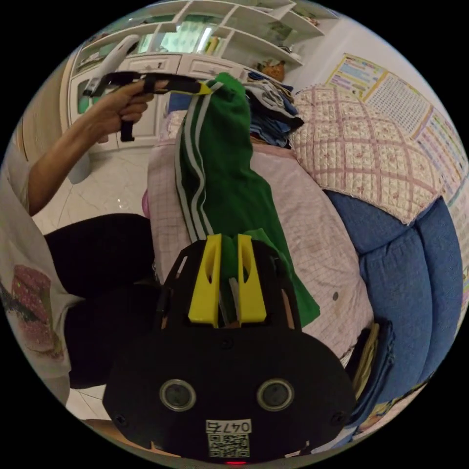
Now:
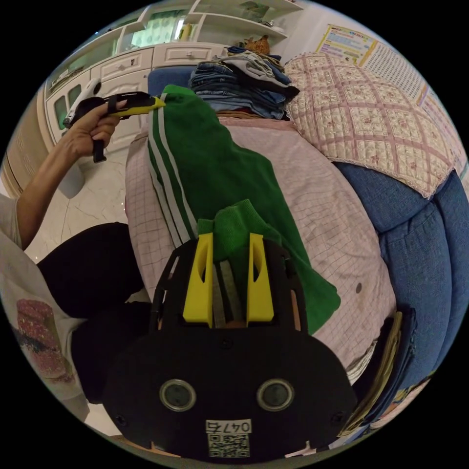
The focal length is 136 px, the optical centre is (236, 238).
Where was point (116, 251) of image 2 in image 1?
[137, 237]
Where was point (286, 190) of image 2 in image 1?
[280, 210]
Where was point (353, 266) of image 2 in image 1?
[331, 277]
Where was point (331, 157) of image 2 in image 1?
[322, 185]
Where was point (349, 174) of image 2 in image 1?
[336, 201]
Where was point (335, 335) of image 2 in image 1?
[314, 332]
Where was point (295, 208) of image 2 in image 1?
[286, 225]
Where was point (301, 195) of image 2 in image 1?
[292, 215]
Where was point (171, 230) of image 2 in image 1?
[189, 227]
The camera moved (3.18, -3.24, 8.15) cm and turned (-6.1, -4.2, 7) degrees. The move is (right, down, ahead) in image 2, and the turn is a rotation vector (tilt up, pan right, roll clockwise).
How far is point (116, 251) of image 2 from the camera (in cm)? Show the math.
Match in image 1: (137, 237)
Lens distortion: too large to triangulate
Estimated depth ≈ 22.2 cm
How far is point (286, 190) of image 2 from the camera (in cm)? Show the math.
Match in image 1: (280, 210)
Lens distortion: small
With the camera's turn undone = (280, 210) rotated by (6.1, 4.2, -7) degrees = (288, 187)
Shift in y = 187 − 190 = -3 px, too small to triangulate
Estimated depth ≈ 38.9 cm
